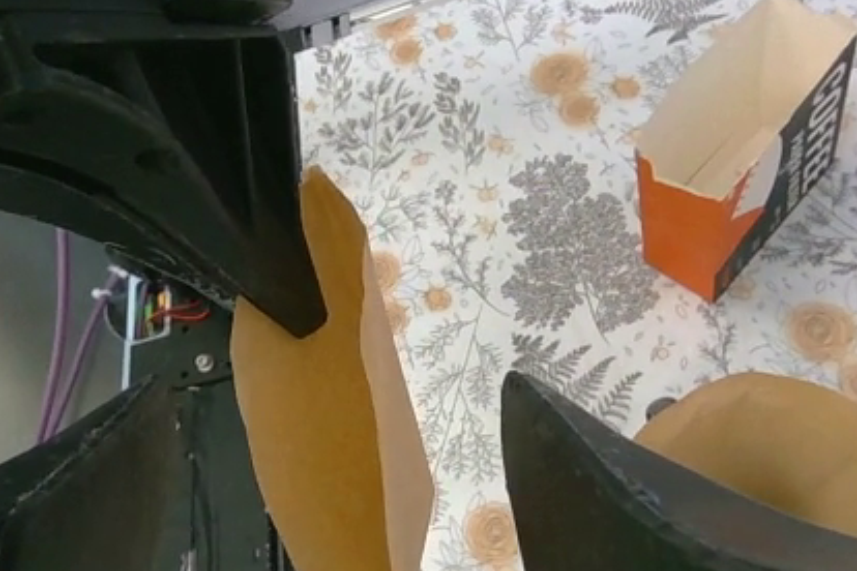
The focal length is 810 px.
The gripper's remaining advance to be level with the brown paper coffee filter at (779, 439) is 8.5 centimeters.
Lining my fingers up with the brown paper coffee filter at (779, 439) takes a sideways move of 18.3 centimeters right.
